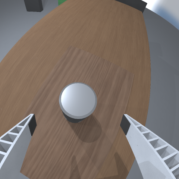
Depth order question: does the surface at (1, 92) come after the can at (77, 101) going away from the camera?

yes

What's the straight distance from the can at (77, 101) over to the surface at (133, 103), in mm? Number only.

230

How far into the scene is the surface at (86, 140), counting from the camera, in mm? Number only.

261

How far away does the surface at (71, 149) sit from the point where this was shot, in mm? Number only.

244

what is distance of the surface at (82, 170) to the camera
I need it in mm. Number only.

226

Work out how far the surface at (65, 44) is from the camera's viewpoint. I need it in mm. Number only.

374

